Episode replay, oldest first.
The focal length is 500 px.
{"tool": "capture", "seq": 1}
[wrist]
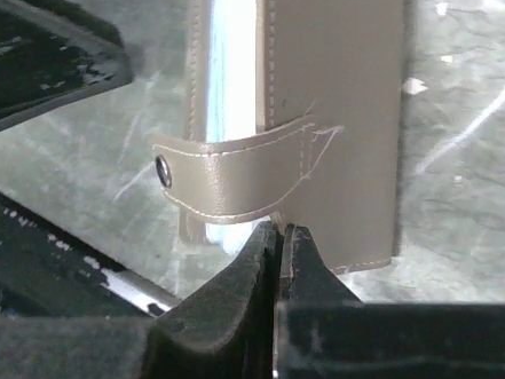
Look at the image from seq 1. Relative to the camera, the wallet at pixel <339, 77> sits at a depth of 15 cm.
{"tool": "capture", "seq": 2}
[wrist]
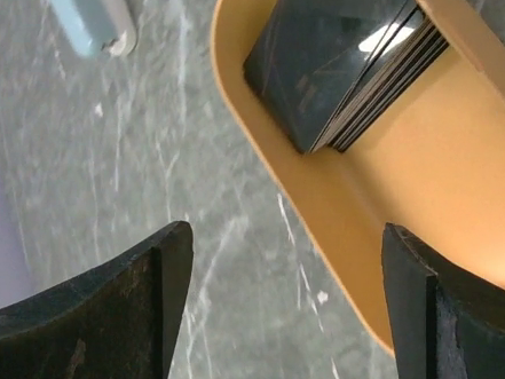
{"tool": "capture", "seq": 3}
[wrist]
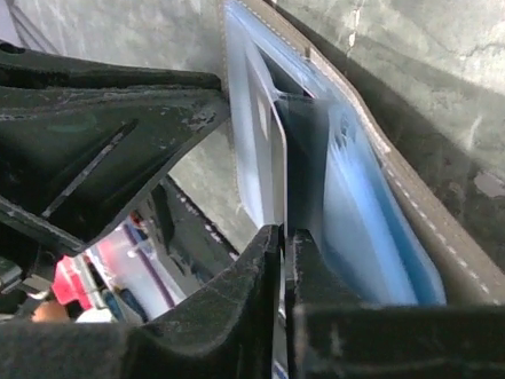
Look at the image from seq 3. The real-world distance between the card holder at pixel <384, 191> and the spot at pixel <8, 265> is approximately 14 cm.
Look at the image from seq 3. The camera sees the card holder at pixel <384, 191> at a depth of 12 cm.
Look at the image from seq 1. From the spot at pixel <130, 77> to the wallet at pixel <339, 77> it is 9 cm.
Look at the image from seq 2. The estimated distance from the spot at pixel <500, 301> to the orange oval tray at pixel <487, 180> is 12 cm.
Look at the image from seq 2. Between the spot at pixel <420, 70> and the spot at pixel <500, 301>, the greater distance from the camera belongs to the spot at pixel <420, 70>.
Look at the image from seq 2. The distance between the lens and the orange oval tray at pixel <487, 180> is 19 cm.
